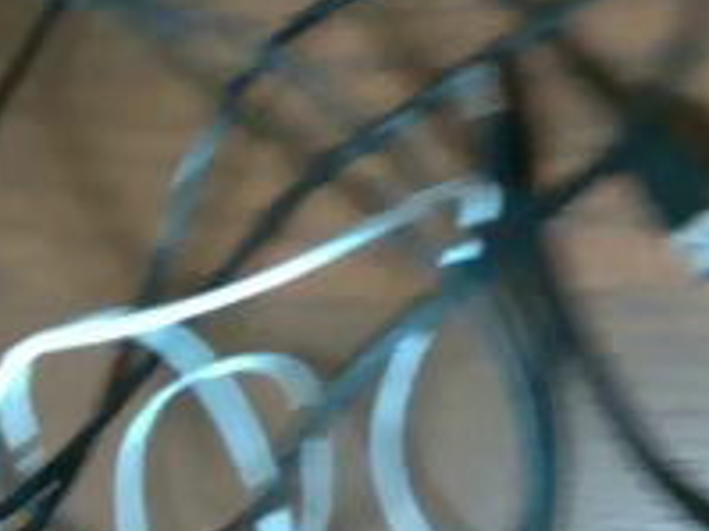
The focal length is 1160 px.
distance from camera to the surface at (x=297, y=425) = 32 centimeters.
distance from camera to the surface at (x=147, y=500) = 35 centimeters.
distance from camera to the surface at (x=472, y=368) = 28 centimeters.
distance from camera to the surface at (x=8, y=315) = 38 centimeters.
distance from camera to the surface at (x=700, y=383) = 25 centimeters.
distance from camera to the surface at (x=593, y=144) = 26 centimeters.
